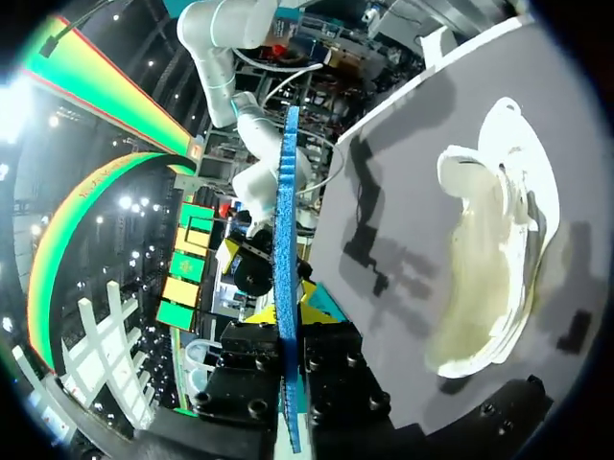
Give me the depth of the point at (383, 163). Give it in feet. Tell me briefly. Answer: Close to 1.6 ft.
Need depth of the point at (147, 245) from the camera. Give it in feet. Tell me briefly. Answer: The depth is 16.6 ft.
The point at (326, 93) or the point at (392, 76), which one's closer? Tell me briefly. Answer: The point at (392, 76), by the look of it.
